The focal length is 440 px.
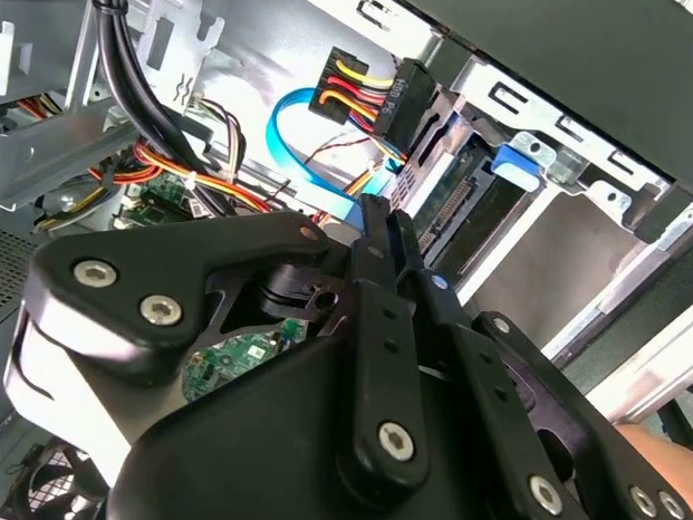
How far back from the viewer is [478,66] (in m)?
0.13

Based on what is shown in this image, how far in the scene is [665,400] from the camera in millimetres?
419

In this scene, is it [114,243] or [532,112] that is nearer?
[114,243]

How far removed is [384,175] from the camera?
0.24m

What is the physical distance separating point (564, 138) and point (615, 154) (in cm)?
1.8

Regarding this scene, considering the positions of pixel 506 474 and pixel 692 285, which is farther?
pixel 692 285

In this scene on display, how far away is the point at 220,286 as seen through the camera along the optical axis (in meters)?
0.09

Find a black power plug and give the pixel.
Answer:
(406, 106)

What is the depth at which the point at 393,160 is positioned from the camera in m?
0.23

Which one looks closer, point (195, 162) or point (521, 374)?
point (521, 374)

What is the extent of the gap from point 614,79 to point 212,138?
0.25m

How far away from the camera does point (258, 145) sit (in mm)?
318

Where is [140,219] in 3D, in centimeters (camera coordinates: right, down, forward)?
(-14.3, -2.8, 30.4)

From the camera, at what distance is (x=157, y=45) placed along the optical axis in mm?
231

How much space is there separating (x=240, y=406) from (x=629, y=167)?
14.3 centimetres

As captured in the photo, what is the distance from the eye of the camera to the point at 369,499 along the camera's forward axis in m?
0.06

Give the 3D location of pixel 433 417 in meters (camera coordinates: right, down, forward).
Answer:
(0.016, 0.030, 0.083)

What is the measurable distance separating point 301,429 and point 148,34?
0.23 m
